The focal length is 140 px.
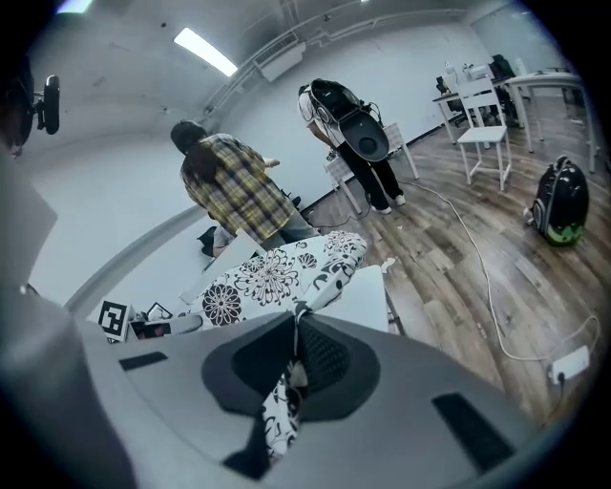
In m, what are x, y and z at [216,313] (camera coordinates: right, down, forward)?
(-0.174, 0.138, 0.241)

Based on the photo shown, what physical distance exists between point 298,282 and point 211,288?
19.7 cm

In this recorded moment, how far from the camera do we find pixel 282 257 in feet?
1.177

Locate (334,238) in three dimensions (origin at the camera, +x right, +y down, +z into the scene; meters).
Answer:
(0.064, -0.011, 0.300)

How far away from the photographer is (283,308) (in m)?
0.276

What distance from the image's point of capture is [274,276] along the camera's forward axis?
1.076 feet

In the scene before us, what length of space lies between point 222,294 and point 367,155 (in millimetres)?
1310

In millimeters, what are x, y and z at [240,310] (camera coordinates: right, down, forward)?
(-129, 135, 260)

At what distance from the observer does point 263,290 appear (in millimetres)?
301

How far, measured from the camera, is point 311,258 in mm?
321

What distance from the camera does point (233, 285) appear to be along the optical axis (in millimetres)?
297

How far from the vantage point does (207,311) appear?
240 mm

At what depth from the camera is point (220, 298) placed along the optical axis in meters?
0.266

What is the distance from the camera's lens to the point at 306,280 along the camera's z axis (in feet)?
0.977
